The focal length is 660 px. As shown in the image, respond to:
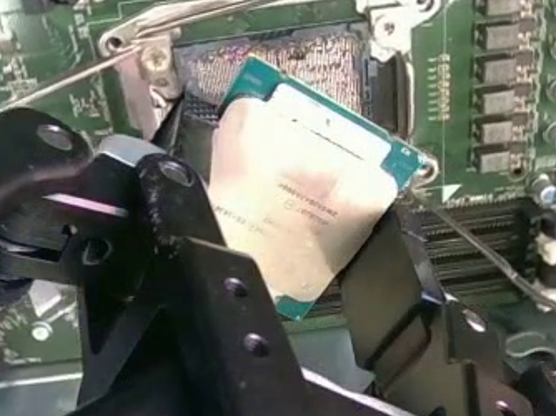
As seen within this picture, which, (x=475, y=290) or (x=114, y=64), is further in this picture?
(x=475, y=290)

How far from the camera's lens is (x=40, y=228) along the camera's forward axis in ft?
0.337

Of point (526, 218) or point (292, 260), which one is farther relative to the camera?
point (526, 218)

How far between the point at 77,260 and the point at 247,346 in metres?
0.040

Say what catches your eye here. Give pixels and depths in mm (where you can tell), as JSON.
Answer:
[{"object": "cpu", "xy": [307, 178], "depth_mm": 146}, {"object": "open socket", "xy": [272, 59]}]

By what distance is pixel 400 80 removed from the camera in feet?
0.689

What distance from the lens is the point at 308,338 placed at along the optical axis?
10.03 inches

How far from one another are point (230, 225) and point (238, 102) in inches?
1.14

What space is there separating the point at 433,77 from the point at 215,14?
0.072 metres

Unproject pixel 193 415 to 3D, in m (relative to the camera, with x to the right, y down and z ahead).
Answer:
(-0.010, 0.024, 0.075)

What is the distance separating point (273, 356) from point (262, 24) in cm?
13.9

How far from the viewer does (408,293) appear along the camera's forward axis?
13.4 cm

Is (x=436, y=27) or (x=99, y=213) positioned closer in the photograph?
(x=99, y=213)

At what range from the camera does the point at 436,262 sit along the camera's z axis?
24.5 cm

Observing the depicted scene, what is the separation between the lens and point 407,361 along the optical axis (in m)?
0.125

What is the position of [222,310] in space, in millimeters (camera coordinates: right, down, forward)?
(-7, 13, 84)

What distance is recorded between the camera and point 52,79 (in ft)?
0.666

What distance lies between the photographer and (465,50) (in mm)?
209
